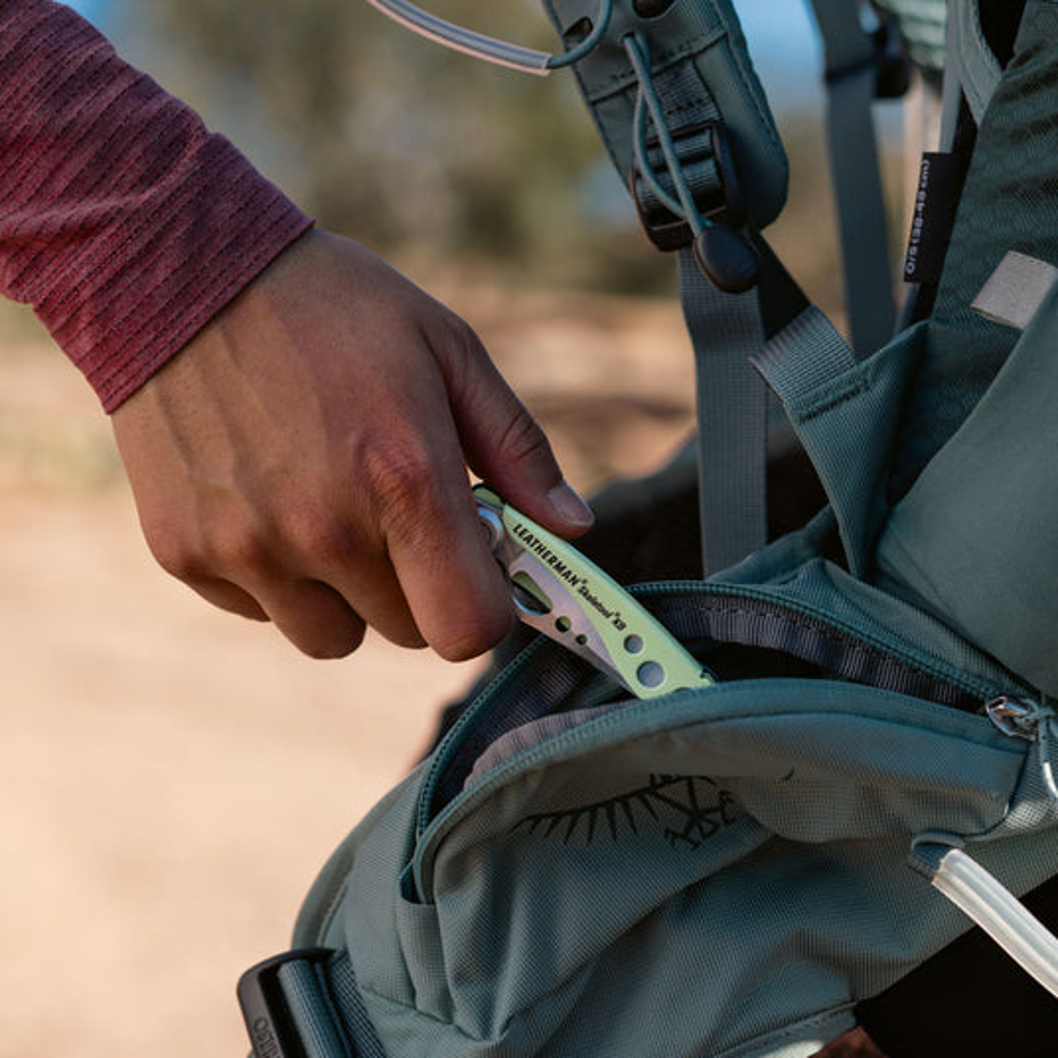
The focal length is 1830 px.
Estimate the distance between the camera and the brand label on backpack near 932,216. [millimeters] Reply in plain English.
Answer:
The depth is 683mm.
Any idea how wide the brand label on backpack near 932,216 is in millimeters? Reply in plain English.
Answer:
15mm wide.
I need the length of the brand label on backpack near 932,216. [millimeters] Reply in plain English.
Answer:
I make the brand label on backpack near 932,216 about 48mm.
